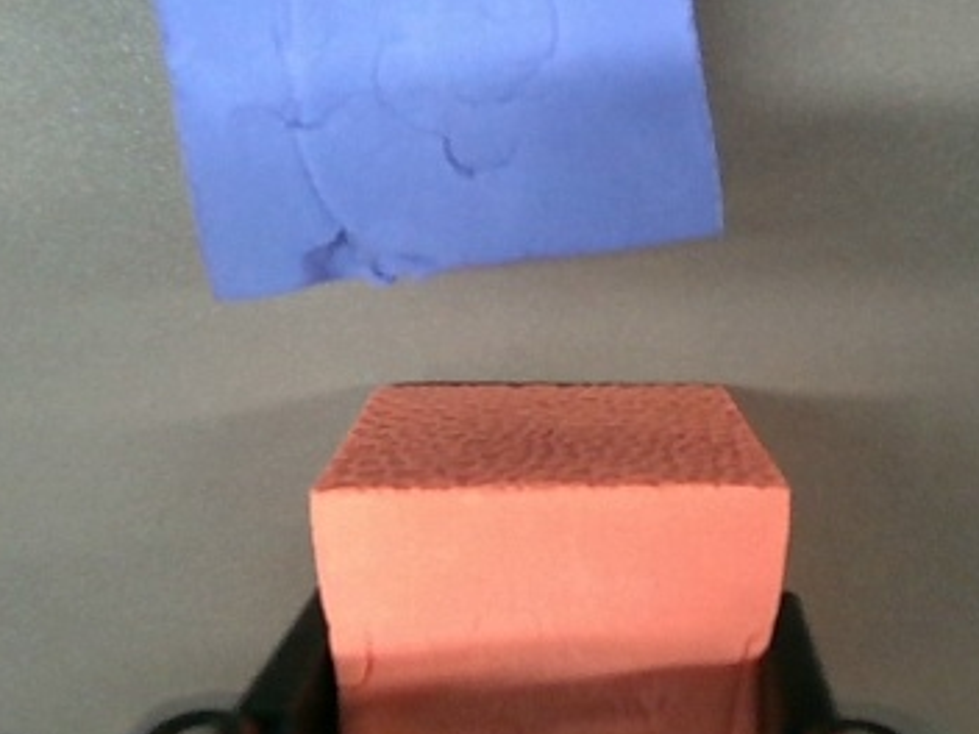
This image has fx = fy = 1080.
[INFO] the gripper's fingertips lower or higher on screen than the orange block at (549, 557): lower
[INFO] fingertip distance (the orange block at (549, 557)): 44 millimetres
